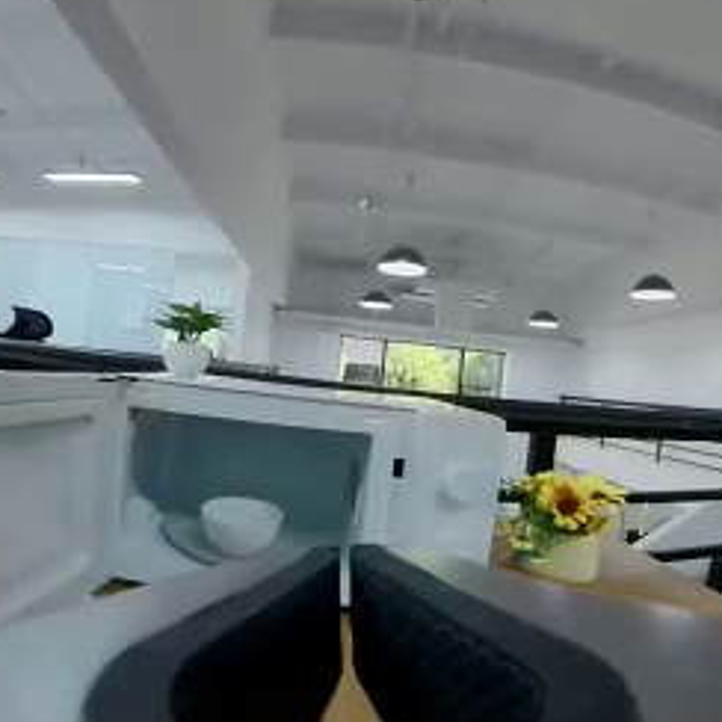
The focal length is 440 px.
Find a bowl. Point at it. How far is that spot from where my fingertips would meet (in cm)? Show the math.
Where the fingertips would meet: pixel (373, 540), depth ≈ 11.0 cm
Bowl: pixel (241, 525), depth ≈ 50.4 cm
Forward = object depth - fingertip depth = 50.4 - 11.0 = 39.4 cm
Right of the fingertips ≈ -12.9 cm
Down from the fingertips ≈ 17.5 cm
Distance = sqrt(forward^2 + right^2 + down^2) = sqrt(39.4^2 + (-12.9)^2 + 17.5^2) = 45.0 cm
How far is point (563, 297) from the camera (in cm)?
588.4
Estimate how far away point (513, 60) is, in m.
3.067
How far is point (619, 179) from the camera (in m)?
4.340
